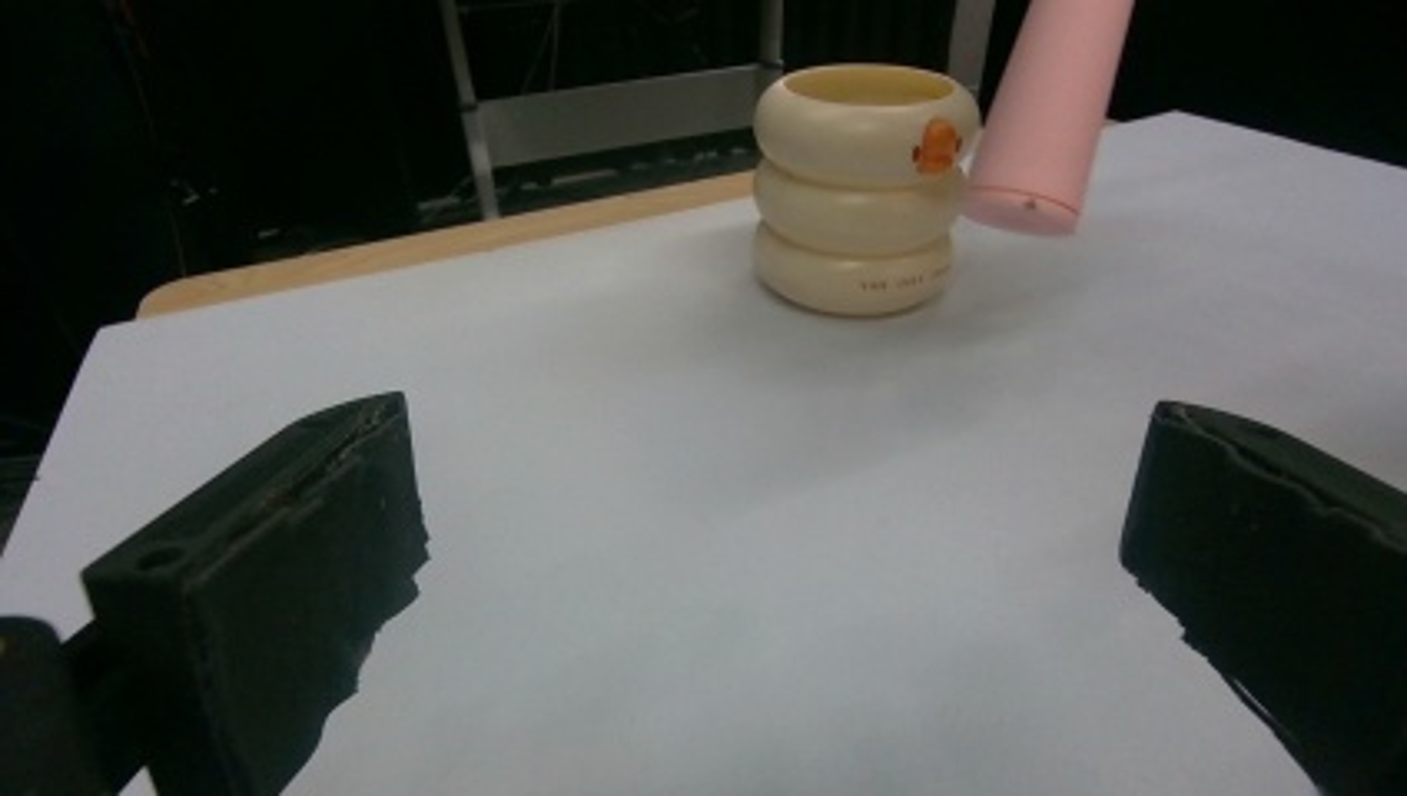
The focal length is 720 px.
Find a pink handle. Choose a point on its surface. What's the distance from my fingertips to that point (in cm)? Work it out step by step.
Where the fingertips would meet: pixel (765, 446), depth ~ 11.4 cm
Pink handle: pixel (1036, 144), depth ~ 18.2 cm
Forward = object depth - fingertip depth = 18.2 - 11.4 = 6.8 cm
Right of the fingertips ~ 7.5 cm
Down from the fingertips ~ -7.2 cm
Total distance = sqrt(forward**2 + right**2 + down**2) = sqrt(6.8**2 + 7.5**2 + (-7.2)**2) = 12.4 cm
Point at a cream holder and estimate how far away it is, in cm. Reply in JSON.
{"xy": [867, 124], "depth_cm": 30.1}
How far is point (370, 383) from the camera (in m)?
0.323
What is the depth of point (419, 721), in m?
0.193
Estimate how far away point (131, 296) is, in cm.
124.5
